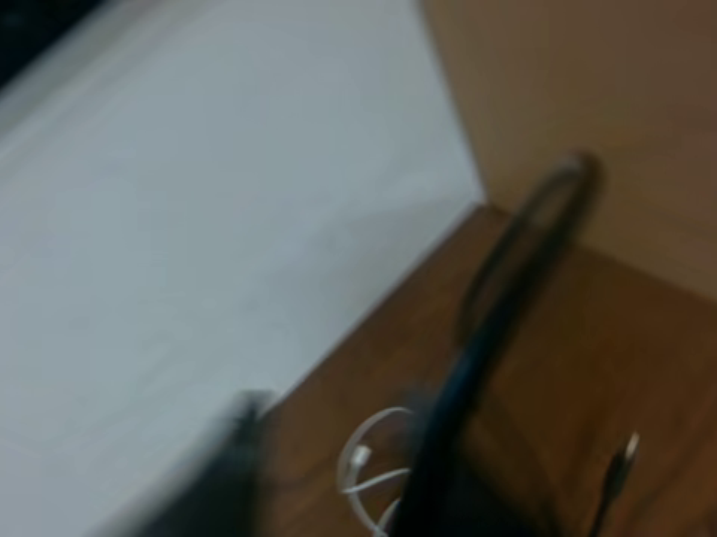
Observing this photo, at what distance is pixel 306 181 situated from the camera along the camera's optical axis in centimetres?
44.9

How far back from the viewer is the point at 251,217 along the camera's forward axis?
1.405 feet

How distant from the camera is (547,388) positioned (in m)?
0.433

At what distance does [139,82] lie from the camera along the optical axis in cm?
33.3

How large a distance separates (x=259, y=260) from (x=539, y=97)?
27.8 cm

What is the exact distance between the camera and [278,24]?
0.375 meters

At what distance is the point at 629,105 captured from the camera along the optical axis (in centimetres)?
34.4

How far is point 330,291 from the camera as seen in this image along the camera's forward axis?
20.49 inches

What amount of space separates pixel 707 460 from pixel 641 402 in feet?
0.177

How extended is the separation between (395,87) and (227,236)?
213mm

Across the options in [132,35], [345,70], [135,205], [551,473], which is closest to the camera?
[132,35]

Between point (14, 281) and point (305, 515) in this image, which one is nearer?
point (14, 281)

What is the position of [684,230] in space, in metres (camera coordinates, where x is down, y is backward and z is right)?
(-0.030, -0.390, 0.251)

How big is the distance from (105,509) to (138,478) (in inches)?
1.64

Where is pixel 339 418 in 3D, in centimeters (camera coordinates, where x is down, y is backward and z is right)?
(15.5, -50.2, -2.0)

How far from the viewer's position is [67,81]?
310 mm

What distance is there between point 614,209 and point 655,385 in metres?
0.149

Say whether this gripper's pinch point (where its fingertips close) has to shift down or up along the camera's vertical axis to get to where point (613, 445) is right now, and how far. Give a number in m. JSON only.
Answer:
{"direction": "down", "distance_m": 0.102}

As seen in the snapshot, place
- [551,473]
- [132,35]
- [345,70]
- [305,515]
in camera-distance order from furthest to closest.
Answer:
[305,515] > [345,70] > [551,473] > [132,35]

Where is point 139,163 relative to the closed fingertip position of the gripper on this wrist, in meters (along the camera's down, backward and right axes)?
(-0.114, -0.259, -0.158)

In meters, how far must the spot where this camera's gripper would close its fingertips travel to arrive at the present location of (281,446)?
0.452

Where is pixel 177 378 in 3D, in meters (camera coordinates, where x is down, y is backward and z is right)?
(0.104, -0.449, -0.173)

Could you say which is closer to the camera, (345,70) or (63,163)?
(63,163)

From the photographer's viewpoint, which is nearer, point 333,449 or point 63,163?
point 63,163

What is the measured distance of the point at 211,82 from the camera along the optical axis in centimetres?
36.1

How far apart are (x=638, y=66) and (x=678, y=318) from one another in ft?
0.720

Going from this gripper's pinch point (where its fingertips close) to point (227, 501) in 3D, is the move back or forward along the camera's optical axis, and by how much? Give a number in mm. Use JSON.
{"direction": "back", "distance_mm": 30}
